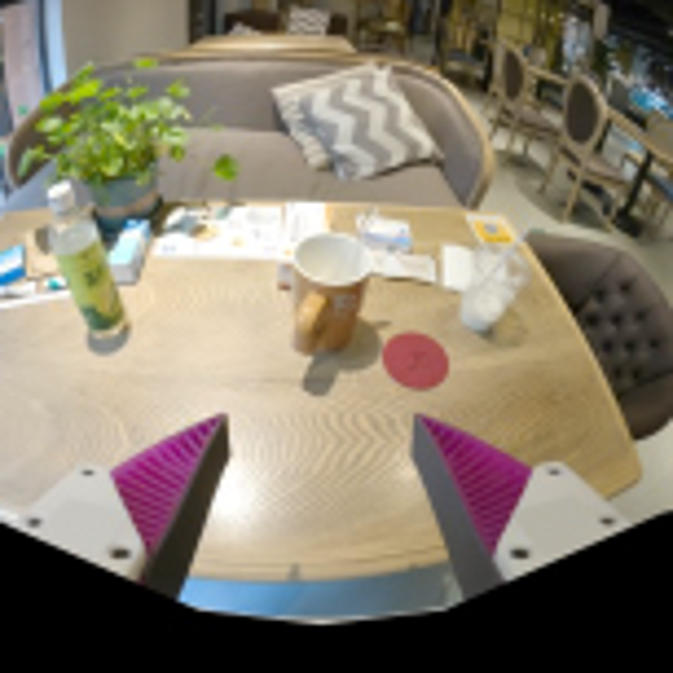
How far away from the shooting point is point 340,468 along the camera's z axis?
0.392 m

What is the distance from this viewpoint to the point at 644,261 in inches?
82.78

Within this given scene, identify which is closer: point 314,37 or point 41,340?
point 41,340

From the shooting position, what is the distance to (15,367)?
15.42 inches

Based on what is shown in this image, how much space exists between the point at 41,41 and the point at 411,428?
2.139 metres

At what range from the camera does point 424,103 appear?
1259 millimetres

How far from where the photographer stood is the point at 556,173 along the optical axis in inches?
111.41

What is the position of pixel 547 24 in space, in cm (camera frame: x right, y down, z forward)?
(365.9, -493.0, 395.2)

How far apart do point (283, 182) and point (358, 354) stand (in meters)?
0.863

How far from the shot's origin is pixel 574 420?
1.471ft

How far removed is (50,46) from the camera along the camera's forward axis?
100.7 cm

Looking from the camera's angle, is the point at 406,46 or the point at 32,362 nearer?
the point at 32,362

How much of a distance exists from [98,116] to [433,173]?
1133 mm

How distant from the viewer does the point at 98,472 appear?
3.65 inches

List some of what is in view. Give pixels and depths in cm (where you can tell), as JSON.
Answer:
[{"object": "pale glass", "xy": [490, 288]}, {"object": "wooden table", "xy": [248, 402], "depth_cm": 43.0}, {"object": "green potted plant", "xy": [112, 138], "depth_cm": 44.6}, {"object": "brown cup", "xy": [332, 292], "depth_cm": 39.4}, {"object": "small red coaster", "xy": [415, 358], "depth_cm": 49.7}, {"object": "patterned cushion", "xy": [358, 116], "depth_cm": 116.1}]

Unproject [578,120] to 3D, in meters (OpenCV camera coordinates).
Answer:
(1.583, -1.289, 1.790)

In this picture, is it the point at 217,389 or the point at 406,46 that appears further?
the point at 406,46

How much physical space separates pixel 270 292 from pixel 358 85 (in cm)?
106.1
